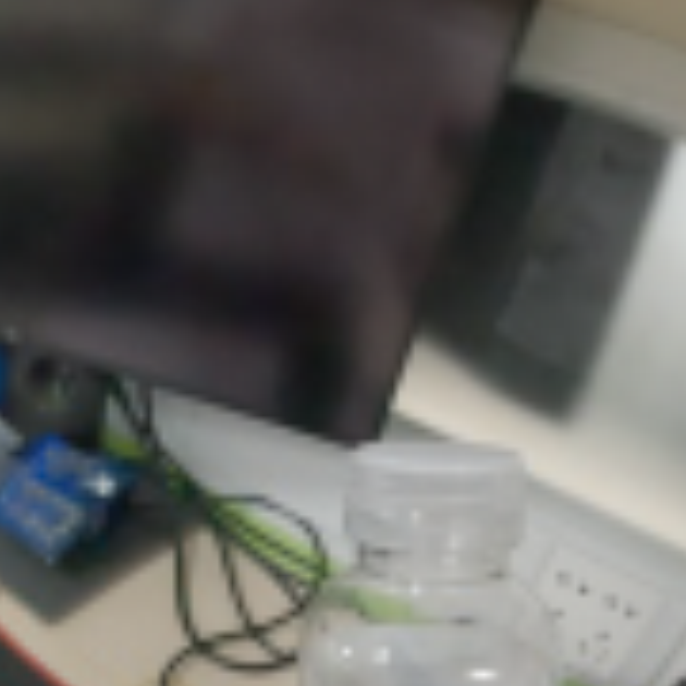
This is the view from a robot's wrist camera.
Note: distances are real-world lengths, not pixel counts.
How far is pixel column 133, row 529 away from pixel column 240, row 362? No need to be exact. Answer: 0.19 m
Judge whether pixel column 240, row 362 lies more than 0.97 m away from the camera. Answer: No
What's the z-distance of pixel column 529, row 682 from the camera? No need to be exact. Answer: 0.10 m
Pixel column 11, row 666 further away than pixel column 133, row 529? Answer: No
how far is it pixel column 529, row 682 to pixel column 118, row 224
No need to be exact. Answer: 0.38 m
If I drew a straight line from pixel column 11, row 666 to pixel column 499, row 392, how long would it be? No need to be exact. Answer: 0.37 m
How far into the scene is pixel column 118, row 224, counting from the camera? No need to be exact. Answer: 0.41 m
